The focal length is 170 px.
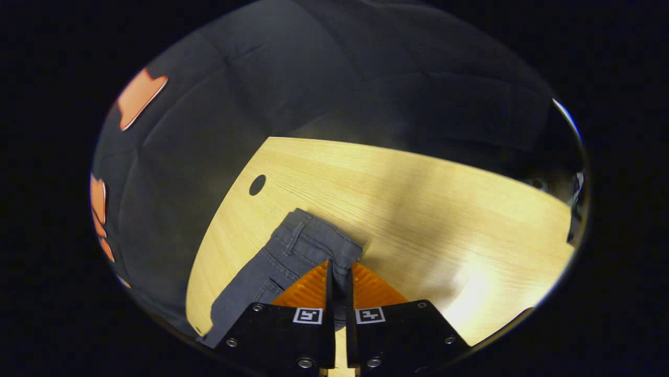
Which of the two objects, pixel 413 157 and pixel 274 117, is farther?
pixel 274 117

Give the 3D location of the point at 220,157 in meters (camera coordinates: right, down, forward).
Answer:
(-0.339, -0.117, 0.402)

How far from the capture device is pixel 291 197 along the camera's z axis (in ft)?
0.913

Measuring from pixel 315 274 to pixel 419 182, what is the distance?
0.163 metres

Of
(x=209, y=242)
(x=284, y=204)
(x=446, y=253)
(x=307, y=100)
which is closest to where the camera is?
(x=446, y=253)

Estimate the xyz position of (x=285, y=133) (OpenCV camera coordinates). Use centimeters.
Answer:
(-18.4, -24.6, 55.7)

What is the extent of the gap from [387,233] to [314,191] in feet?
0.449

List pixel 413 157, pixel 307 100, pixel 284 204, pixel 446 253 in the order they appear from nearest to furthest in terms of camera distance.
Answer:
pixel 446 253
pixel 413 157
pixel 284 204
pixel 307 100

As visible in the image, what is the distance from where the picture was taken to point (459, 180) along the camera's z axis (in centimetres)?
16.2

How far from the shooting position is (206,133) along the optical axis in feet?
1.088

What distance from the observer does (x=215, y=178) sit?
1.335 ft

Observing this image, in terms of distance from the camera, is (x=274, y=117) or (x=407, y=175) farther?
(x=274, y=117)

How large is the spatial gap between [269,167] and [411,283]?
385 millimetres

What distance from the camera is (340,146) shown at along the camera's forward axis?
29.9 cm

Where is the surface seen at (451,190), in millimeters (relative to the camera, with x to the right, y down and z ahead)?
(135, -3, 162)

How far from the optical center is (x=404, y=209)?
17.8 centimetres

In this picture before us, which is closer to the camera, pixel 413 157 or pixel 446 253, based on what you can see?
pixel 446 253

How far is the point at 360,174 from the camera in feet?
0.784

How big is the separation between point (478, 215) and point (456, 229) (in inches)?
1.33

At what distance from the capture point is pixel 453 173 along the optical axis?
0.560 ft

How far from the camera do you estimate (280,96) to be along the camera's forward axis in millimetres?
440

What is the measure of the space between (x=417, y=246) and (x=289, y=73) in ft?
1.860

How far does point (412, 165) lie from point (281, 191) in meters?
0.229
